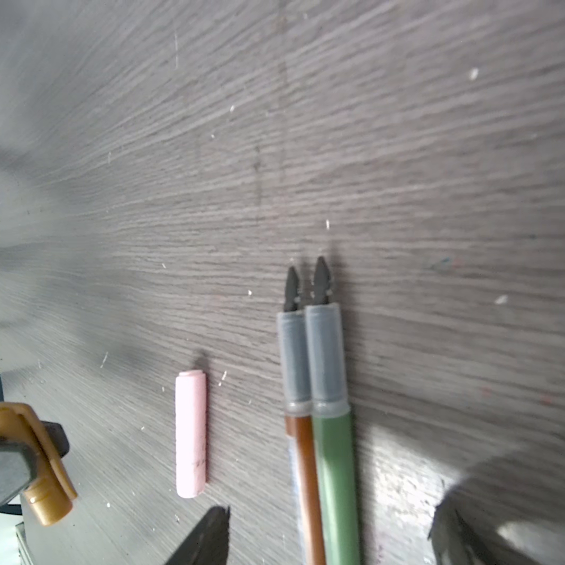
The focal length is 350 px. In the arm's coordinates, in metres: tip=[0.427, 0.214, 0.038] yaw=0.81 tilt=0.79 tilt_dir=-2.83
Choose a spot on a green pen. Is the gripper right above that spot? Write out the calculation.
Green pen: at (335, 472)
Where the gripper would land: (371, 491)
Error right in the image ≈ -0.007 m
Error up in the image ≈ 0.007 m
Image right, in the arm's axes = (cos(yaw), sin(yaw)) = (cos(0.81), sin(0.81)) = (0.689, 0.724)
Image up, in the arm's axes = (-sin(yaw), cos(yaw)) = (-0.724, 0.689)
Move = error right × image right + error up × image up = -0.007 × (0.689, 0.724) + 0.007 × (-0.724, 0.689) = (-0.010, 0.000) m
New position = tip + move = (0.427, 0.214) + (-0.010, 0.000) = (0.417, 0.214) m
Length of the move = √((-0.010)² + 0.000²) = 0.010 m
Lined up (within 0.02 m)? 0.010 < 0.02, so yes
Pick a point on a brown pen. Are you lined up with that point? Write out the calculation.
Brown pen: at (303, 495)
Where the gripper would land: (371, 491)
Error right in the image ≈ -0.018 m
Error up in the image ≈ -0.003 m
Image right, in the arm's axes = (cos(yaw), sin(yaw)) = (cos(0.81), sin(0.81)) = (0.689, 0.724)
Image up, in the arm's axes = (-sin(yaw), cos(yaw)) = (-0.724, 0.689)
Move = error right × image right + error up × image up = -0.018 × (0.689, 0.724) + (-0.003) × (-0.724, 0.689) = (-0.010, -0.015) m
New position = tip + move = (0.427, 0.214) + (-0.010, -0.015) = (0.417, 0.199) m
Length of the move = √((-0.010)² + (-0.015)²) = 0.018 m
Lined up (within 0.02 m)? 0.018 < 0.02, so yes
